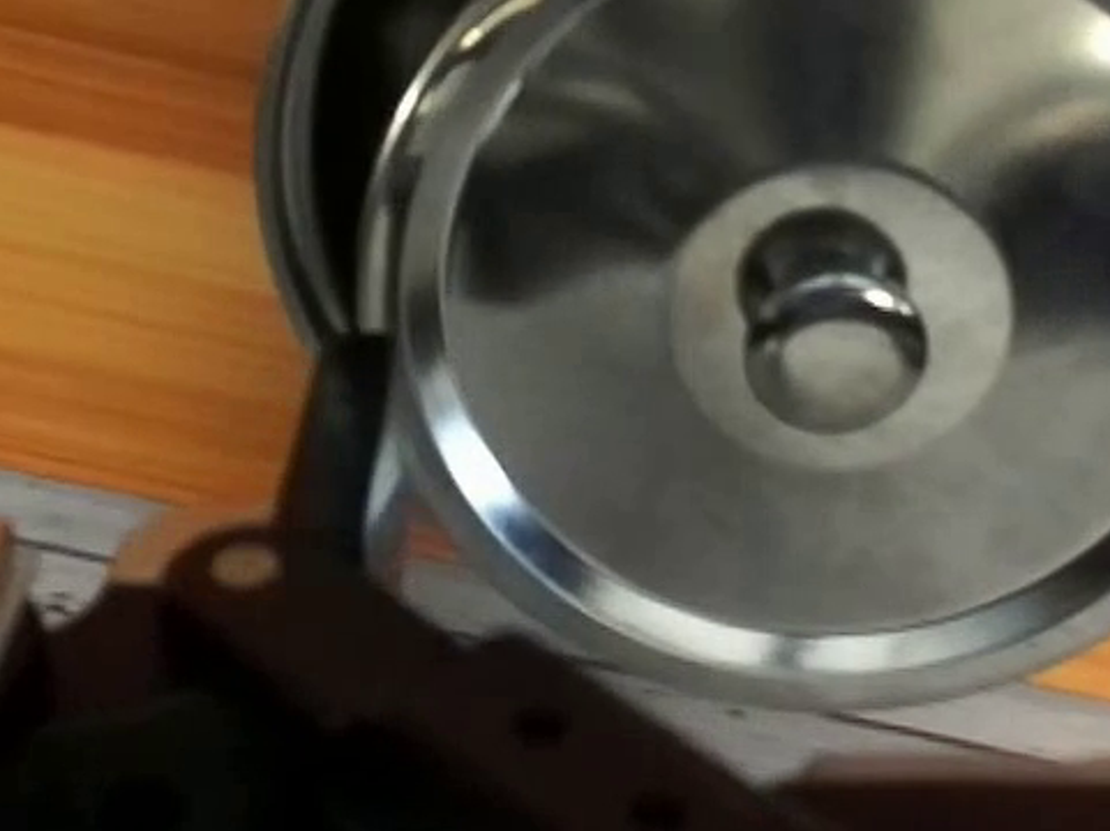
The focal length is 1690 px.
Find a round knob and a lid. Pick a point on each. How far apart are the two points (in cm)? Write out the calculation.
Round knob: pixel (822, 282), depth ~ 15.2 cm
Lid: pixel (852, 195), depth ~ 15.5 cm
Difference across the image ~ 0.9 cm
Depth difference = 15.5 - 15.2 = 0.3 cm
Total distance = sqrt(difference across the image**2 + depth difference**2) = sqrt(0.9**2 + 0.3**2) = 0.9 cm
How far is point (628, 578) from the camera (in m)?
0.172
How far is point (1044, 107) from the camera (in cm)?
15.3
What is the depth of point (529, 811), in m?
0.083
